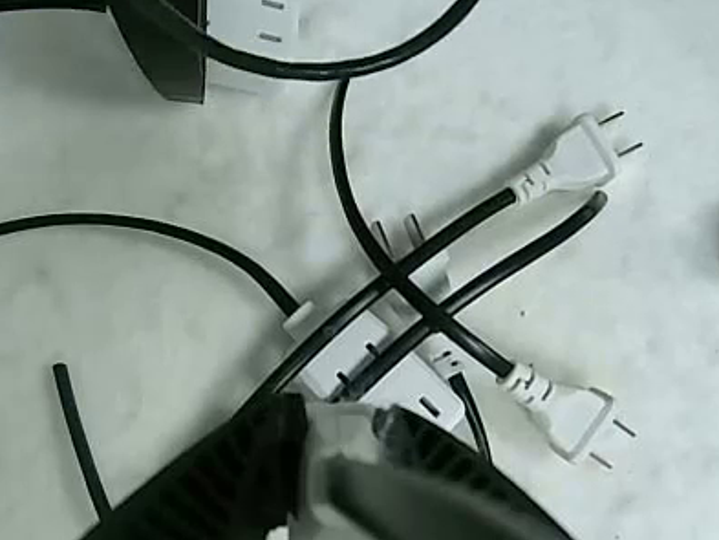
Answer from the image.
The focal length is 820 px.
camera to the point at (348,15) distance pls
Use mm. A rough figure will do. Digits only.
282

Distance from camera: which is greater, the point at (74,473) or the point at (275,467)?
point at (74,473)

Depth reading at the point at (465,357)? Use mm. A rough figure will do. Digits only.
255

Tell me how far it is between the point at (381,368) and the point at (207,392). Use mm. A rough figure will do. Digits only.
52

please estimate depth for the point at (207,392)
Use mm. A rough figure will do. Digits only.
240

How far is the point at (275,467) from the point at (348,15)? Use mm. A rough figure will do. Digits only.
200

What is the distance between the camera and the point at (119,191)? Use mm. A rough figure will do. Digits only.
253

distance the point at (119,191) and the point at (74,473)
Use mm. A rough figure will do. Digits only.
84

